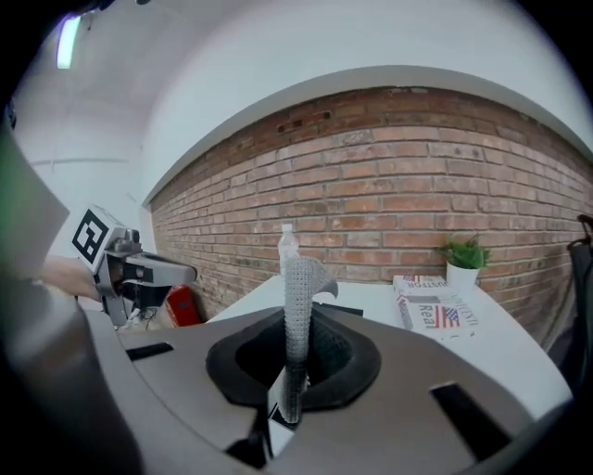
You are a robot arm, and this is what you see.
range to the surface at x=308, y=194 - 51 centimeters
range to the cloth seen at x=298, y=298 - 8 centimeters
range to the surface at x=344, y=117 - 40 centimeters
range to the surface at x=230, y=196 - 68 centimeters
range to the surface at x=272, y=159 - 55 centimeters
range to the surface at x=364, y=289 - 43 centimeters
